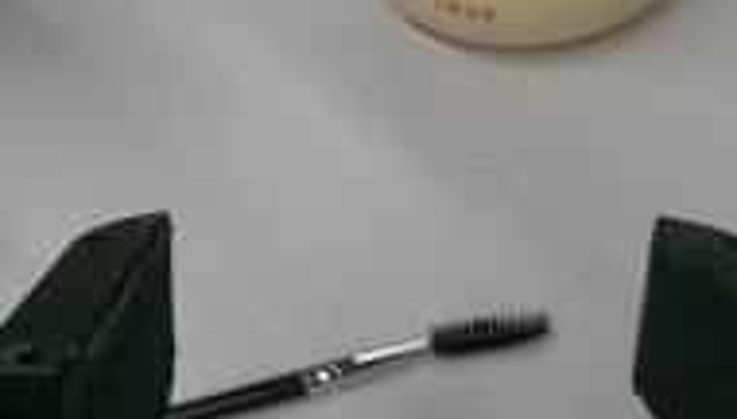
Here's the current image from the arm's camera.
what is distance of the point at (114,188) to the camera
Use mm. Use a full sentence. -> In camera coordinates, the point at (114,188) has a depth of 242mm.
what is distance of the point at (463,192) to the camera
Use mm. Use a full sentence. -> In camera coordinates, the point at (463,192) has a depth of 221mm.
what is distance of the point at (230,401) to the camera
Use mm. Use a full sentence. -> In camera coordinates, the point at (230,401) has a depth of 194mm.
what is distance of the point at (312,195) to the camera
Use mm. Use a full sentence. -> In camera coordinates, the point at (312,195) has a depth of 229mm.
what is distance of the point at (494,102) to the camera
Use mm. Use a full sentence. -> In camera coordinates, the point at (494,102) has a depth of 237mm.
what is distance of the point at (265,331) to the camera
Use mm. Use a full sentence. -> In camera coordinates, the point at (265,331) has a depth of 206mm.
